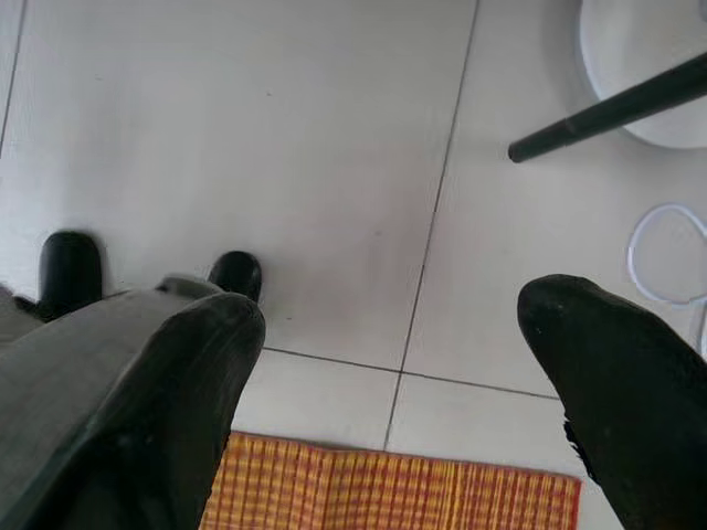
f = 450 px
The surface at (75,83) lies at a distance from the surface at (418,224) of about 472 millimeters.
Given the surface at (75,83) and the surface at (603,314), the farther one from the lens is the surface at (75,83).
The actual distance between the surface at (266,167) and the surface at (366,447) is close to 402 millimeters.
